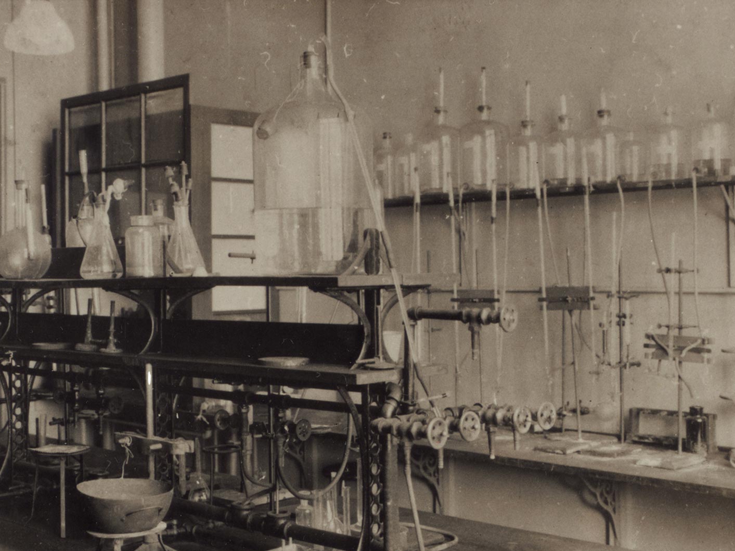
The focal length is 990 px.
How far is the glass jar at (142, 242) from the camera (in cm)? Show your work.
Edges: (143, 215), (145, 277)
Physical span: about 18.3 cm
Apparent span = sqrt((145 - 143)^2 + (277 - 215)^2) = 62 px
Depth = focal length * physical span / apparent span = 990 * 18.3 / 62 = 292.2 cm
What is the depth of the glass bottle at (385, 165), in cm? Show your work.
Edges: (384, 131), (384, 199)
Physical span: about 35.3 cm
Apparent span = 199 - 131 = 68 px
Depth = focal length * physical span / apparent span = 990 * 35.3 / 68 = 513.9 cm
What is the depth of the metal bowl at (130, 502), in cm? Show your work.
Edges: (85, 506), (172, 500)
Physical span: about 19.4 cm
Apparent span = sqrt((172 - 85)^2 + (506 - 500)^2) = 87 px
Depth = focal length * physical span / apparent span = 990 * 19.4 / 87 = 220.8 cm
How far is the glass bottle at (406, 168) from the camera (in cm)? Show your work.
Edges: (405, 134), (404, 196)
Physical span: about 31.4 cm
Apparent span = sqrt((405 - 404)^2 + (196 - 134)^2) = 62 px
Depth = focal length * physical span / apparent span = 990 * 31.4 / 62 = 501.4 cm
